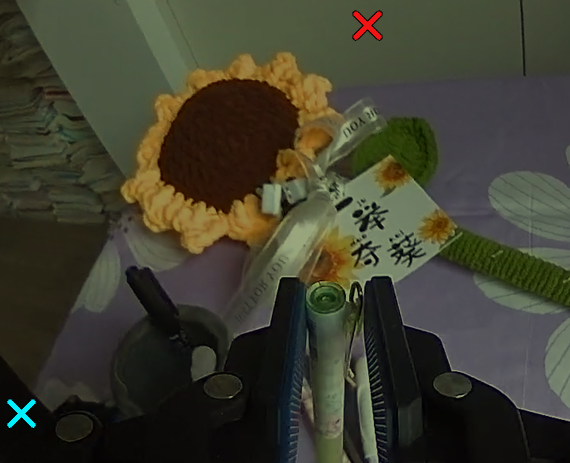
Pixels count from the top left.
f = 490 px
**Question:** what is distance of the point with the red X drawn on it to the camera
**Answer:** About 65.5 cm.

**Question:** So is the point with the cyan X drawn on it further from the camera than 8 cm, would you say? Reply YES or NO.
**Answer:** YES.

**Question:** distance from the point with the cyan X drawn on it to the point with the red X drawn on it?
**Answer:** About 65.3 cm.

